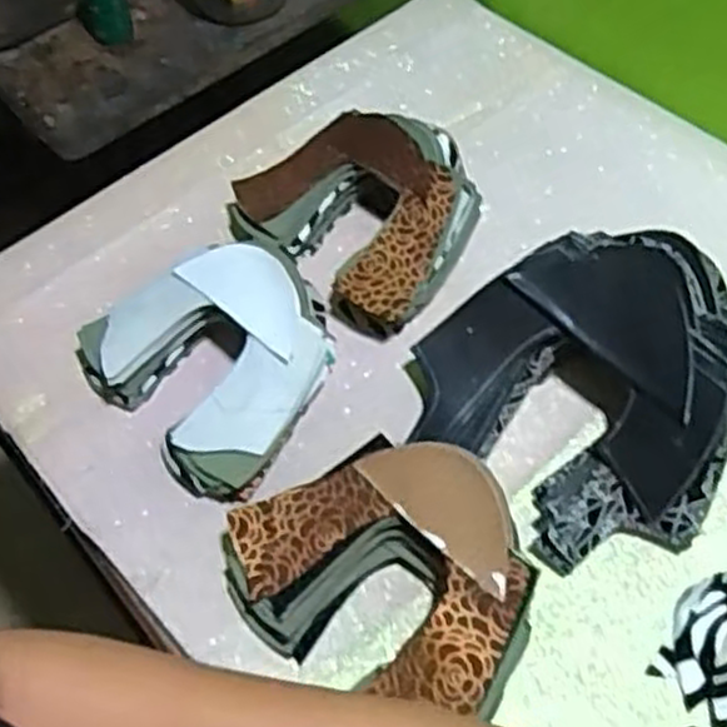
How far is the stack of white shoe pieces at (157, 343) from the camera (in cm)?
65.4
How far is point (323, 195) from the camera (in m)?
0.68
